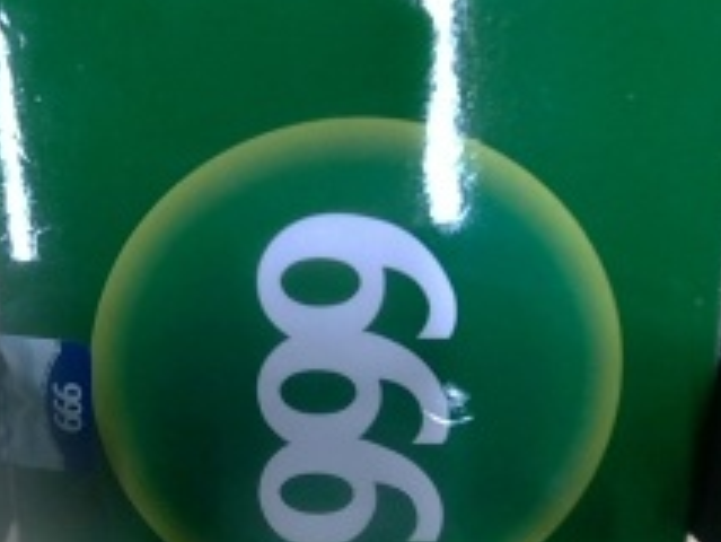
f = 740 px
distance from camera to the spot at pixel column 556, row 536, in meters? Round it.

0.08 m

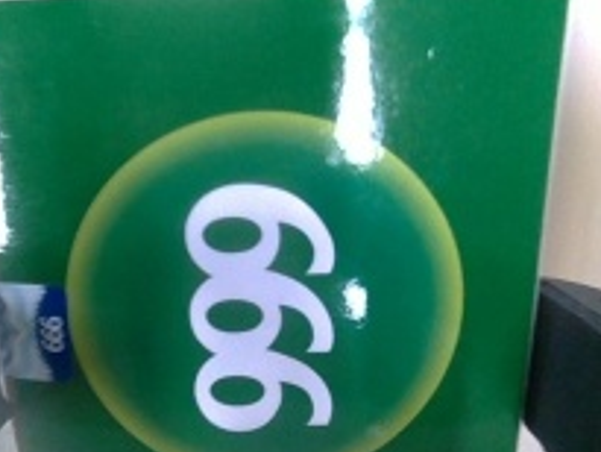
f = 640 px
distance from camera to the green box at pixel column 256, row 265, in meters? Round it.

0.08 m

